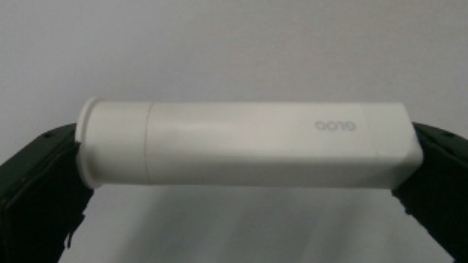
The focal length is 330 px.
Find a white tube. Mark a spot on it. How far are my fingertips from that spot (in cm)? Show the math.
Where the fingertips would meet: at (235, 134), depth: about 11.2 cm
White tube: at (293, 145), depth: about 7.5 cm
Ahead = object depth - fingertip depth = 7.5 - 11.2 = -3.7 cm
Right of the fingertips: about 1.0 cm
Down from the fingertips: about 0.0 cm
Straight-line distance = sqrt(ahead^2 + right^2 + down^2) = sqrt((-3.7)^2 + 1.0^2 + 0.0^2) = 3.8 cm
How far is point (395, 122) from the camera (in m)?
0.08
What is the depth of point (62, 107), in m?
0.16
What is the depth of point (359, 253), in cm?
11.5
